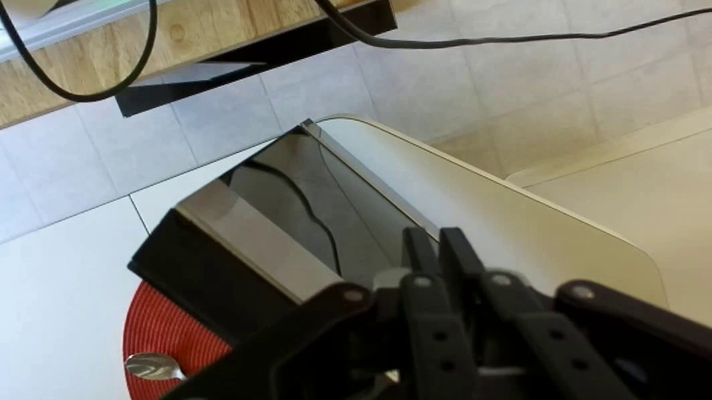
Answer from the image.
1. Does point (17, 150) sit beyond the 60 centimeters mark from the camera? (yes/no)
yes
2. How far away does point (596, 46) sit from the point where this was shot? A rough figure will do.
110 centimeters
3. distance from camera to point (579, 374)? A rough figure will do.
9 centimeters
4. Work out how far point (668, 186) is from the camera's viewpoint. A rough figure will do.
88 centimeters
